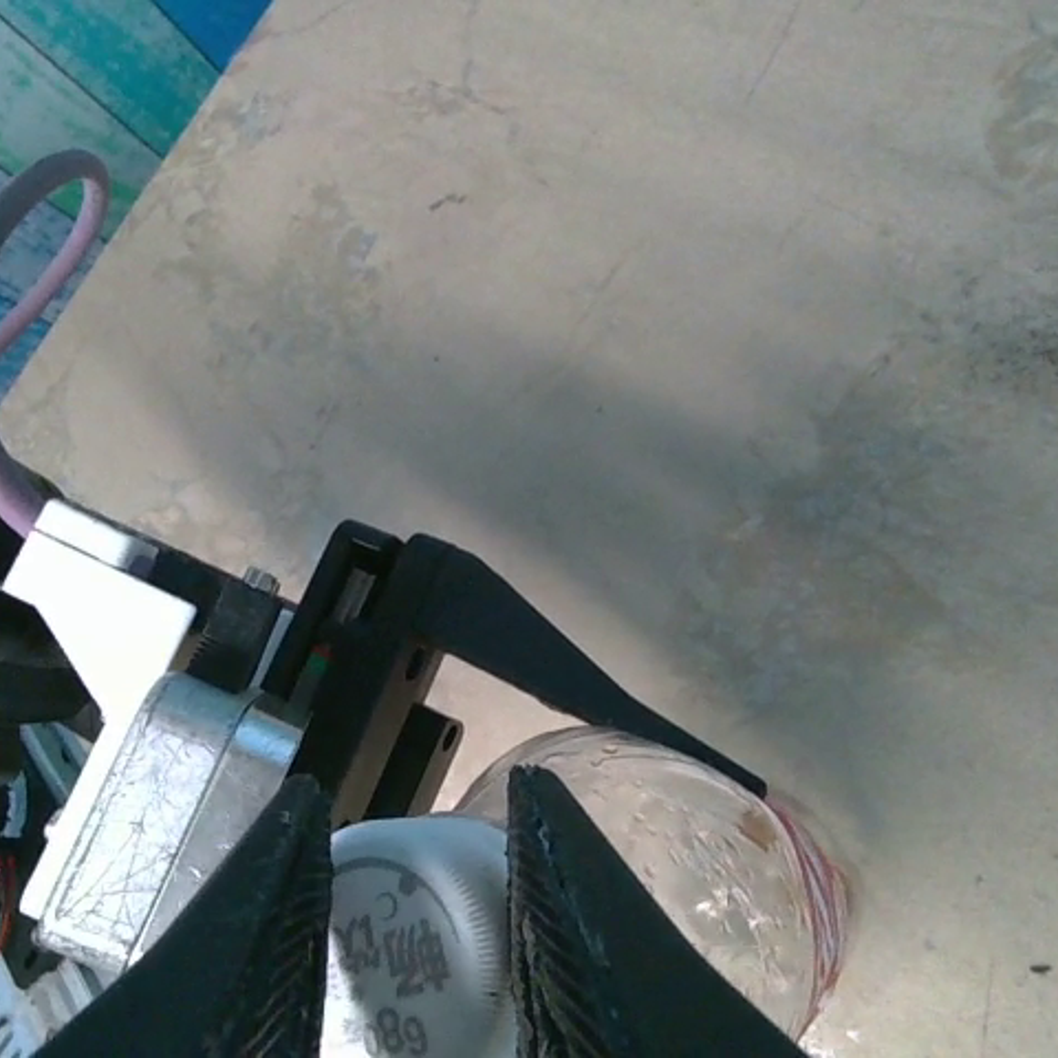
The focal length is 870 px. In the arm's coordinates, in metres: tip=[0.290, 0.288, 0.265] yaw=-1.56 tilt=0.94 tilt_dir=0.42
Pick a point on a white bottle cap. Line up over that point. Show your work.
White bottle cap: at (404, 946)
Going straight down, the gripper lands at: (454, 819)
Offset right in the image ~ -0.004 m
Offset up in the image ~ -0.013 m
Image right, in the arm's axes = (cos(yaw), sin(yaw)) = (cos(-1.56), sin(-1.56)) = (0.011, -1.000)
Image up, in the arm's axes = (-sin(yaw), cos(yaw)) = (1.000, 0.011)
Move = offset right * image right + offset up * image up = -0.004 * (0.011, -1.000) + (-0.013) * (1.000, 0.011) = (-0.013, 0.004) m
New position = tip + move = (0.290, 0.288) + (-0.013, 0.004) = (0.277, 0.292) m
Distance to move = sqrt((-0.013)**2 + 0.004**2) = 0.014 m
Lined up to begin with (within 0.02 m)? 0.014 < 0.02, so yes
